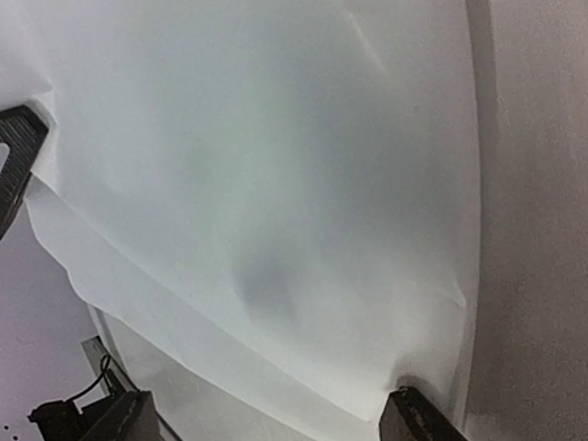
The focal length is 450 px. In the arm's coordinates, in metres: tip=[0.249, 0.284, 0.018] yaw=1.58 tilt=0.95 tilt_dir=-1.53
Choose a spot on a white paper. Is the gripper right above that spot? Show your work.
White paper: at (239, 43)
Where the gripper would land: (346, 369)
Error right in the picture ≈ -0.033 m
Error up in the picture ≈ 0.073 m
Picture right, in the arm's axes = (cos(yaw), sin(yaw)) = (cos(1.58), sin(1.58)) = (-0.009, 1.000)
Picture up, in the arm's axes = (-sin(yaw), cos(yaw)) = (-1.000, -0.009)
Move = error right * picture right + error up * picture up = -0.033 * (-0.009, 1.000) + 0.073 * (-1.000, -0.009) = (-0.073, -0.034) m
Goal = tip + move = (0.249, 0.284) + (-0.073, -0.034) = (0.176, 0.250) m
Length of the move = sqrt((-0.073)^2 + (-0.034)^2) = 0.081 m
Lined up (within 0.02 m)? 0.081 >= 0.02, so no
